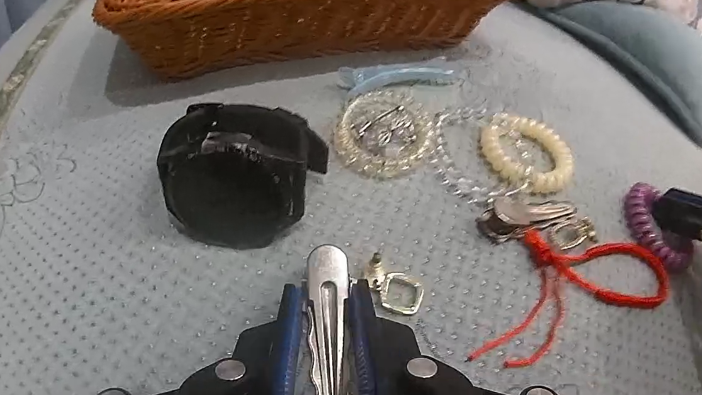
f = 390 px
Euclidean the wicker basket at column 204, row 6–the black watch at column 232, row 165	0.10 m
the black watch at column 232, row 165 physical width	0.05 m
